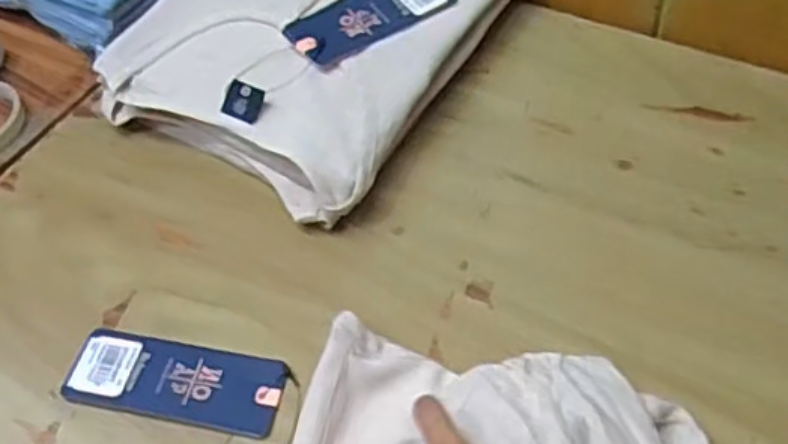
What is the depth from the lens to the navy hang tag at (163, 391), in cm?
46.5
